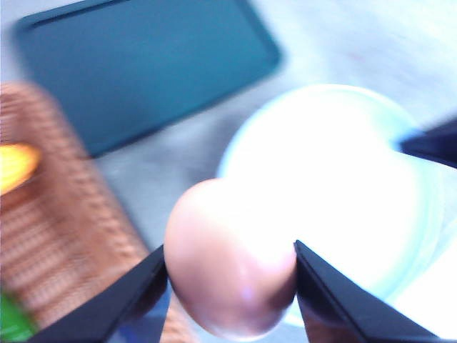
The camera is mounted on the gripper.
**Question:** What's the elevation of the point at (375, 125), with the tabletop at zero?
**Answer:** 0.095 m

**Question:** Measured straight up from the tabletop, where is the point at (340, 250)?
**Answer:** 0.063 m

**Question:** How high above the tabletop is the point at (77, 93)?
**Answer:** 0.000 m

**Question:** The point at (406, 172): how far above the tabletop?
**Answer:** 0.082 m

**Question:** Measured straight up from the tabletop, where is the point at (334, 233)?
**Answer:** 0.066 m

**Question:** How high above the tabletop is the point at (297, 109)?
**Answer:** 0.075 m

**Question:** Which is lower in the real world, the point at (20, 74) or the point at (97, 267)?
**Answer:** the point at (20, 74)

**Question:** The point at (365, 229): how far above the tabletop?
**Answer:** 0.068 m

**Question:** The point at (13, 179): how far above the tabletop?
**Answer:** 0.030 m

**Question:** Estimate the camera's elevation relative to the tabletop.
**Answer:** 0.326 m

